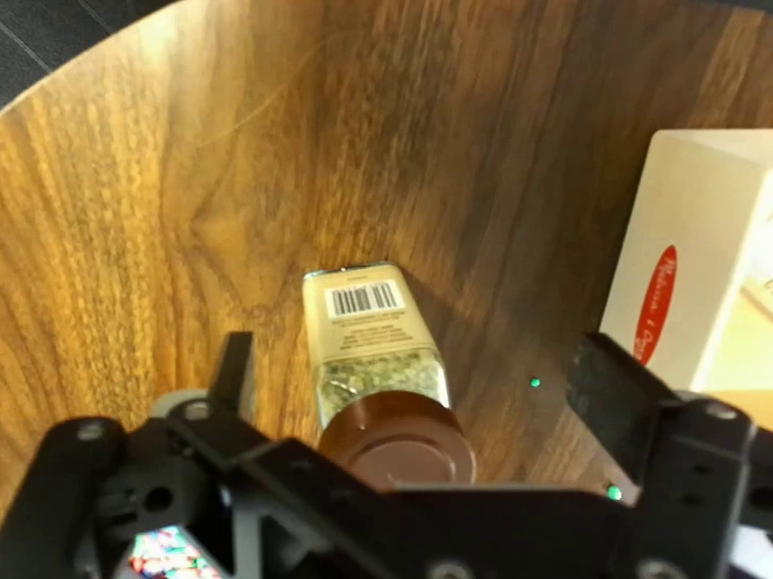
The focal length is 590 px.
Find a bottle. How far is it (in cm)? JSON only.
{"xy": [378, 346], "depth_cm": 19.4}
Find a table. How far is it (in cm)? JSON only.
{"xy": [215, 176], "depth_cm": 23.6}
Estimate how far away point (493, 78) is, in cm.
22.4
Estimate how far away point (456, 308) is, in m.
0.269
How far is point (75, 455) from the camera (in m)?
0.099
